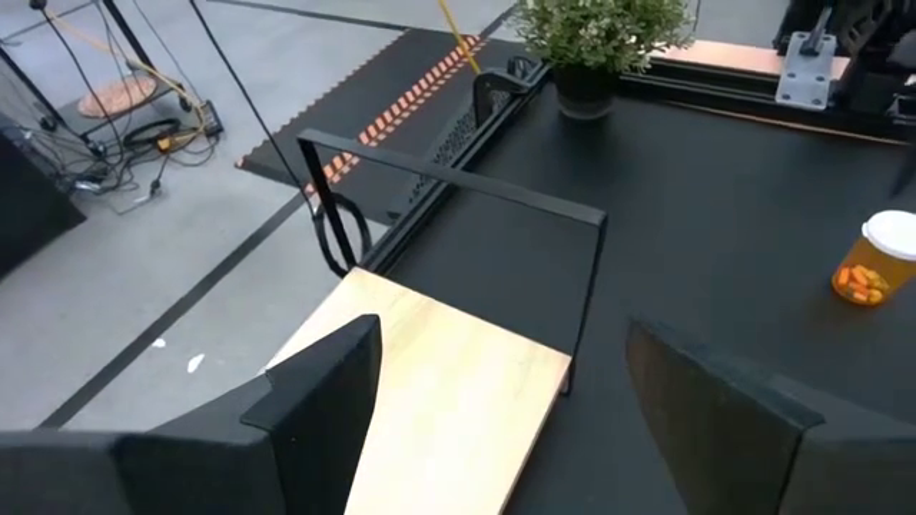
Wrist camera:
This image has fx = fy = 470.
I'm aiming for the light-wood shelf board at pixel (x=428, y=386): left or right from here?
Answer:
left
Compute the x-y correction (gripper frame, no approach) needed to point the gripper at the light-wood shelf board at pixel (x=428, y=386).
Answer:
0.034 m to the left; 0.133 m down
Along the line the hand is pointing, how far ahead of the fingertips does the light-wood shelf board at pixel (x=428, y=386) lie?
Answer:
0.173 m
